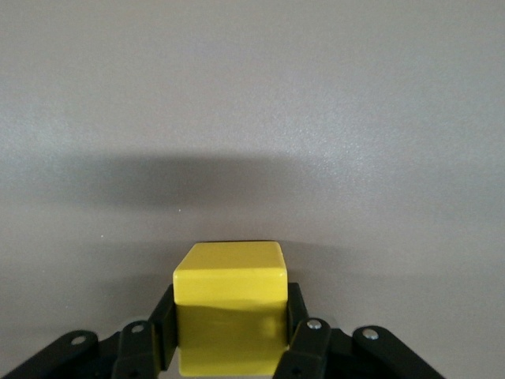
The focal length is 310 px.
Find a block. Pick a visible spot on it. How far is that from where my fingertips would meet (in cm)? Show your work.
Where the fingertips would meet: pixel (234, 302), depth: about 16.4 cm
Block: pixel (230, 284), depth: about 13.8 cm
Ahead = object depth - fingertip depth = 13.8 - 16.4 = -2.6 cm
Right of the fingertips: about 0.0 cm
Down from the fingertips: about -1.7 cm
Distance = sqrt(ahead^2 + right^2 + down^2) = sqrt((-2.6)^2 + 0.0^2 + (-1.7)^2) = 3.1 cm
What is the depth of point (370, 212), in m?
0.186
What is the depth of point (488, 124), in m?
0.183
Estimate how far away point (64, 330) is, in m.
0.193
